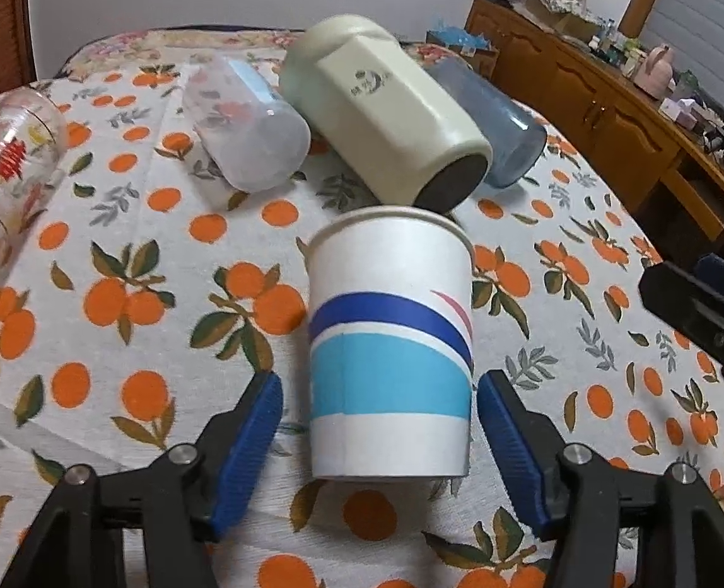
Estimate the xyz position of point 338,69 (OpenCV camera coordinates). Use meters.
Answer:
(-0.015, -0.130, 0.198)

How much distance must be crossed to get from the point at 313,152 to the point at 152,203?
4.51 inches

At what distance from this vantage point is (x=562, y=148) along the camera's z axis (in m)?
0.375

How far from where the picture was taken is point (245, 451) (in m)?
0.086

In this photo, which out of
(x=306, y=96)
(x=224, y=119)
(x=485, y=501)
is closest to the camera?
(x=485, y=501)

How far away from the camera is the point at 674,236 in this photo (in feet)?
3.706

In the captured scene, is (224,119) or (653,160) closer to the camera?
(224,119)

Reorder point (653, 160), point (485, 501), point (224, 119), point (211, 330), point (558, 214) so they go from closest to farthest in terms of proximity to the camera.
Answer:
point (485, 501) → point (211, 330) → point (224, 119) → point (558, 214) → point (653, 160)

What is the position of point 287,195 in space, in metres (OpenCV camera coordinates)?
(-0.044, -0.058, 0.221)

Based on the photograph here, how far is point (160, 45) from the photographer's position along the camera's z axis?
2.862ft

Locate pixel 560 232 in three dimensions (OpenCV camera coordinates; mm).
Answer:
(154, -46, 270)

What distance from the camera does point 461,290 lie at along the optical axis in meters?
0.127

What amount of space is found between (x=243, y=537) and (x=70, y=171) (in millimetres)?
238

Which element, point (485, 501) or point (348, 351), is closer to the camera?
point (348, 351)

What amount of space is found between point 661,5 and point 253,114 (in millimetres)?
2163

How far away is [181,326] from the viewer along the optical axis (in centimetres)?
15.8

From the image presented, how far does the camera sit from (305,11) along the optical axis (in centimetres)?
162.8

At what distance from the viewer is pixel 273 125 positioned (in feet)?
0.617

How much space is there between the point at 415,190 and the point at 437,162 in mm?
19

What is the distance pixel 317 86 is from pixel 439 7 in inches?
87.45

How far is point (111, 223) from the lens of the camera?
0.589ft

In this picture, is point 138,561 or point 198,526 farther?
point 138,561
